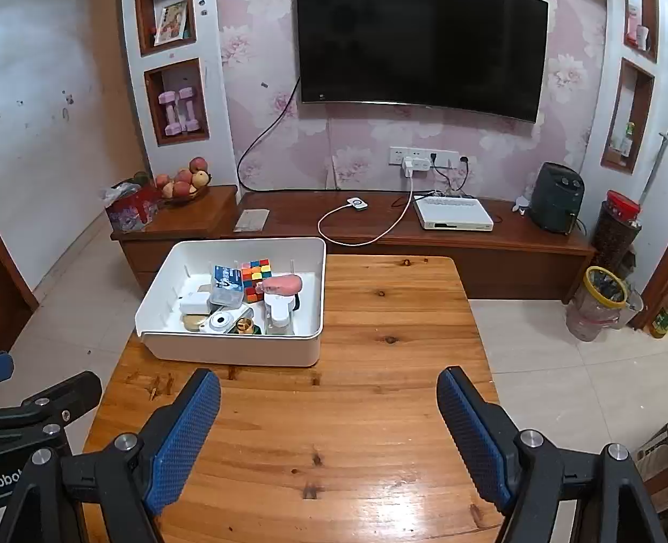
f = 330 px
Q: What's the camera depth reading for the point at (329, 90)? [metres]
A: Approx. 1.204 metres
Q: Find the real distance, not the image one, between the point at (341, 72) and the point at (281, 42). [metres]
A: Approx. 0.291 metres
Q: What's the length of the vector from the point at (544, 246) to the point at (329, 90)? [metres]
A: Approx. 1.113 metres
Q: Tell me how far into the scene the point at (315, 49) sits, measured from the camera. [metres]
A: Approx. 1.089 metres
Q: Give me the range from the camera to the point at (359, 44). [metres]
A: Approx. 1.070 metres
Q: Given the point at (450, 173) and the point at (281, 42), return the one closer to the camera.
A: The point at (281, 42)
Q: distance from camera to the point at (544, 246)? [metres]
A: Approx. 1.225 metres
